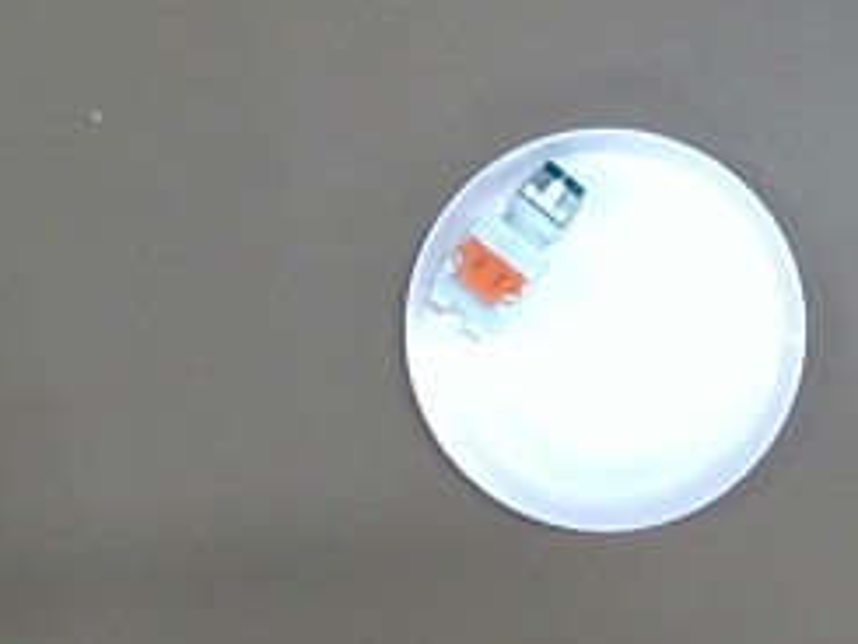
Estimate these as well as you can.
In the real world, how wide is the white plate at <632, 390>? 18.3cm, roughly.
